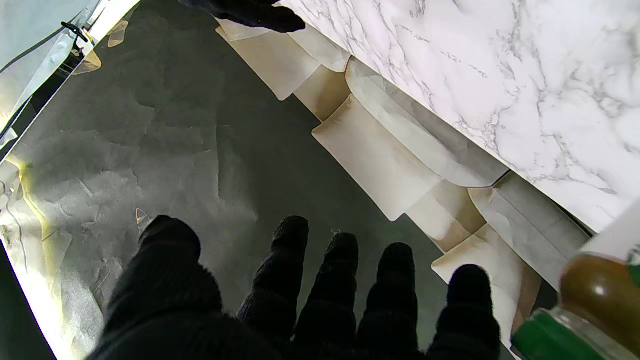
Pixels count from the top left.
Need to know the nearer one: the spot at pixel (94, 49) or the spot at pixel (571, 89).
a. the spot at pixel (571, 89) b. the spot at pixel (94, 49)
-> a. the spot at pixel (571, 89)
Need to know the nearer one: the spot at pixel (368, 115) or the spot at pixel (427, 105).
a. the spot at pixel (368, 115) b. the spot at pixel (427, 105)
-> b. the spot at pixel (427, 105)
Need to know the nearer one: the spot at pixel (459, 136) or the spot at pixel (56, 112).
a. the spot at pixel (459, 136) b. the spot at pixel (56, 112)
-> a. the spot at pixel (459, 136)
I want to know how far the spot at pixel (50, 216) is from the camera.
a. 535mm b. 841mm c. 340mm
-> b. 841mm
How far is it from the spot at pixel (56, 112) over to the spot at pixel (571, 89)?
a. 688mm b. 1286mm
-> b. 1286mm
